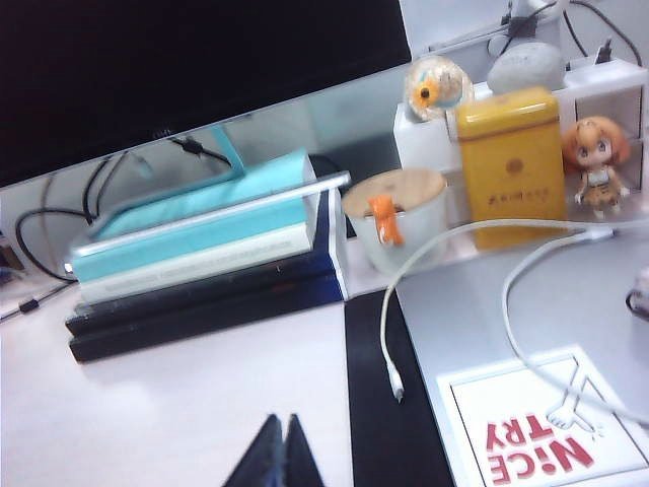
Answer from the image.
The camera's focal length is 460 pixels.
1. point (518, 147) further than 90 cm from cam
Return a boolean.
False
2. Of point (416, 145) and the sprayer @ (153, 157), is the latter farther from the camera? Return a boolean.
I don't see any sprayer in this image.
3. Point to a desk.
(172, 406)
